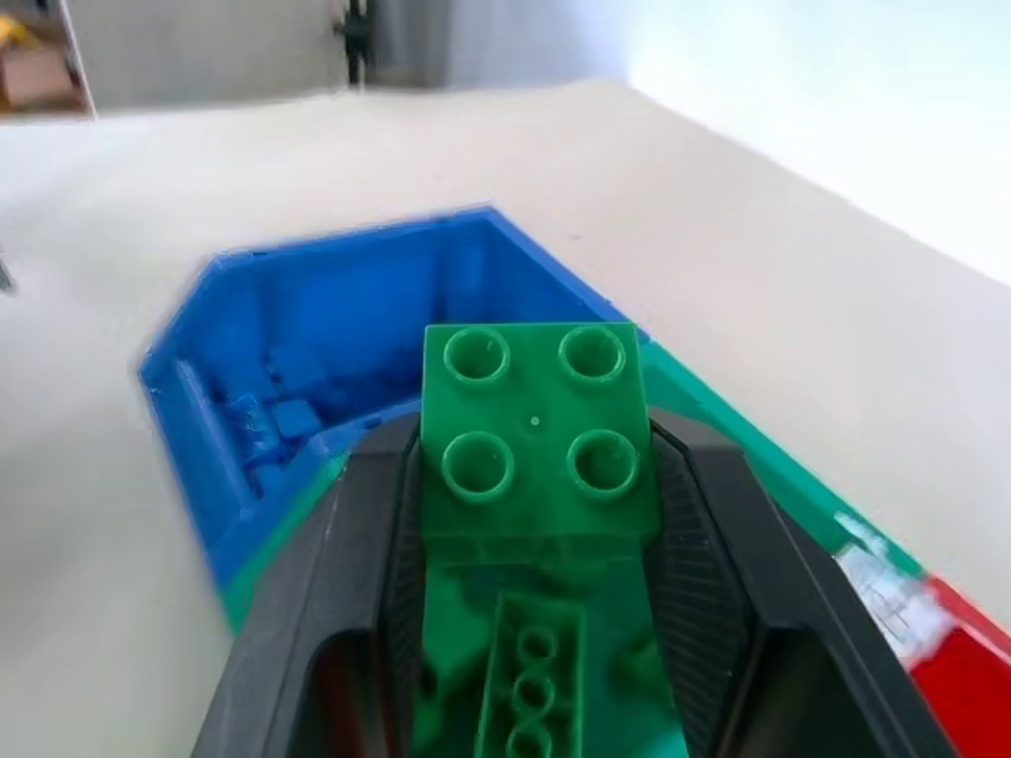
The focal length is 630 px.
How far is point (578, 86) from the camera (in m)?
0.807
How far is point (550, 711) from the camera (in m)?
0.154
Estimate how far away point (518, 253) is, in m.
0.303
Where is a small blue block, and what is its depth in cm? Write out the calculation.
Position in the image: (296, 419)
Opposite edges: (277, 425), (315, 412)
Apparent size = √((315 − 277)² + (425 − 412)²) = 40 px
True size ≈ 1.6 cm
Depth = focal length × true size / apparent size = 630 × 1.6 / 40 = 25.2 cm
